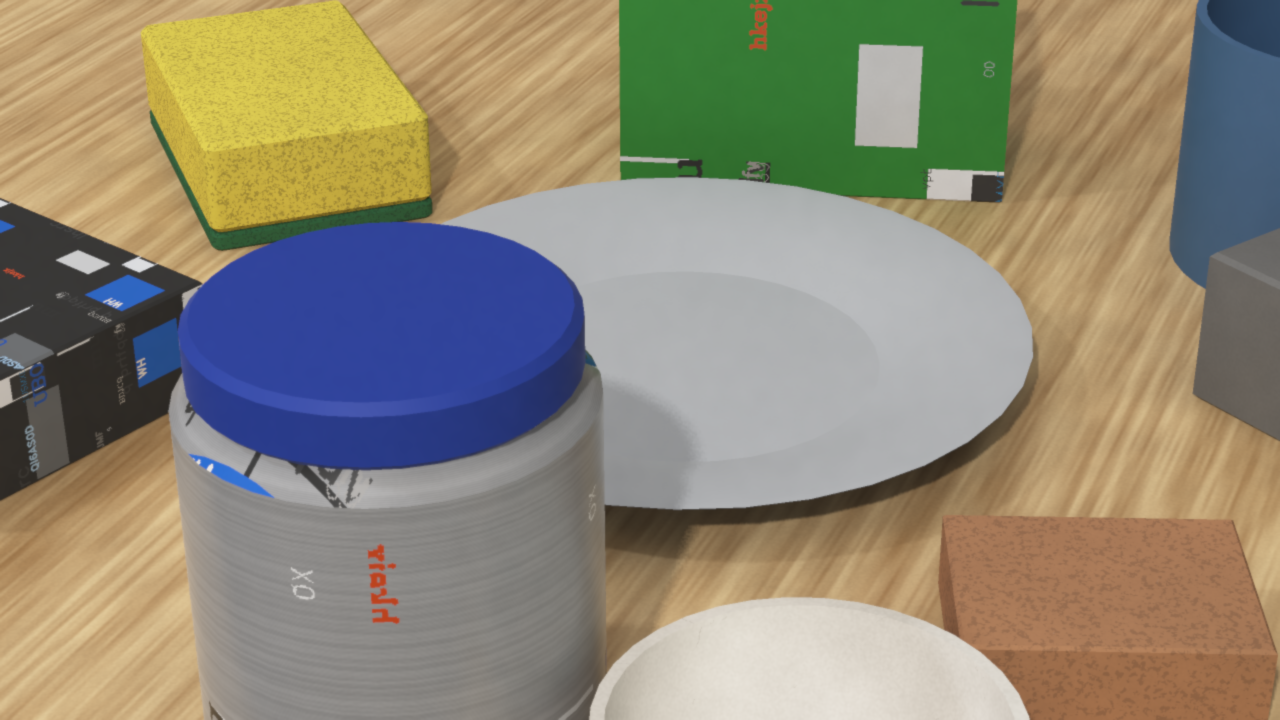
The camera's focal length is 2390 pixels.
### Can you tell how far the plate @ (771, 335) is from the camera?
Approximately 689 millimeters.

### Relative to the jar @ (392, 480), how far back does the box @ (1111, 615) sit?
Approximately 85 millimeters.

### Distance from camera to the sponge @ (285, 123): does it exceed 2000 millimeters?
No.

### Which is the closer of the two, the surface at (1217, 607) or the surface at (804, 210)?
The surface at (1217, 607).

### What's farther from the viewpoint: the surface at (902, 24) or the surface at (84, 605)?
The surface at (902, 24).

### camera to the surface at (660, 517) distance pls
Approximately 613 millimeters.

